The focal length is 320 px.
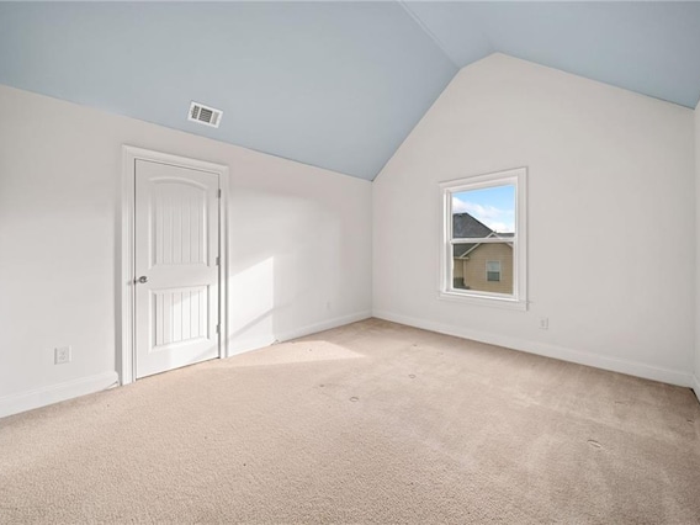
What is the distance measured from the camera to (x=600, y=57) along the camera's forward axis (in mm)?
2691

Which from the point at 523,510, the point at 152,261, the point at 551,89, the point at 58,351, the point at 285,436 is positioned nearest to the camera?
the point at 523,510

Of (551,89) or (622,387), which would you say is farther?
(551,89)

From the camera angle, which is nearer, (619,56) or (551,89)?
(619,56)

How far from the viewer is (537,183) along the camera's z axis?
366cm

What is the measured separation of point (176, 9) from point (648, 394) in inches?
187

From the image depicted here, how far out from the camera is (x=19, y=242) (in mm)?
2309

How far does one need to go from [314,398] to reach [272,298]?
1.74m

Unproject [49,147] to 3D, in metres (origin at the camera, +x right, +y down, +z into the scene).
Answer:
(-2.31, -0.89, 2.43)

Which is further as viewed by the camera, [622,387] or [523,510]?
[622,387]

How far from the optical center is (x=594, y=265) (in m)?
3.35

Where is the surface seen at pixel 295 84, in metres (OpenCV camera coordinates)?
(-0.56, -1.80, 3.27)

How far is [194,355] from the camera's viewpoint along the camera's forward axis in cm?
331

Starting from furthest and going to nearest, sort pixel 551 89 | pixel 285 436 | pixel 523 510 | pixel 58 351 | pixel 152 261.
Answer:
pixel 551 89, pixel 152 261, pixel 58 351, pixel 285 436, pixel 523 510

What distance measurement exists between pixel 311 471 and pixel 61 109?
319cm

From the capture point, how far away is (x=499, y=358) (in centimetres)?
359

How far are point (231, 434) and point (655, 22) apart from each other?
3.75 m

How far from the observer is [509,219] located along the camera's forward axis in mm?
4001

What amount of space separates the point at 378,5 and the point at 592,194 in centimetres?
274

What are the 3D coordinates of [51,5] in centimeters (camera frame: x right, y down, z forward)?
(-194, -166, 205)

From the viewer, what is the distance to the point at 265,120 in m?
3.48

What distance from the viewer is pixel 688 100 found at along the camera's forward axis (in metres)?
2.71

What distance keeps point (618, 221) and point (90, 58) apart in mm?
4727
